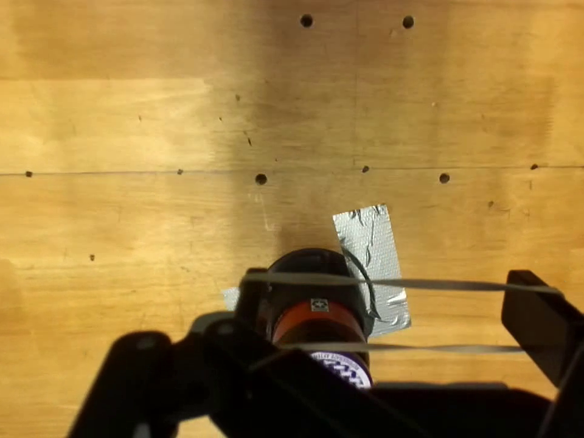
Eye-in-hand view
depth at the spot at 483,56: 35.8 cm.
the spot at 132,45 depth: 35.6 cm.
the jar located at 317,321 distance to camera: 31.0 cm.
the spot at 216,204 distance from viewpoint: 39.1 cm.
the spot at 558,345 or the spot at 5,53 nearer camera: The spot at 558,345.
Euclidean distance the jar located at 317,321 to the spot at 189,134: 18.7 cm.
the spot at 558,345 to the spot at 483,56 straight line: 29.7 cm.
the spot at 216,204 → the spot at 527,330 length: 29.0 cm.
